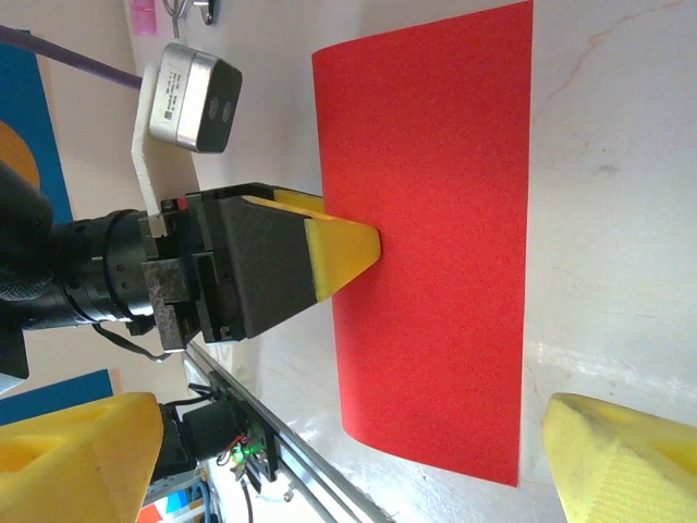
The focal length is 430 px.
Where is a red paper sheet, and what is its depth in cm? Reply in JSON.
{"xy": [425, 106], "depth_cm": 18.1}
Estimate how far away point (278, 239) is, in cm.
17.3
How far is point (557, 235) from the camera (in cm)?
15.4
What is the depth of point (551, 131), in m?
0.148
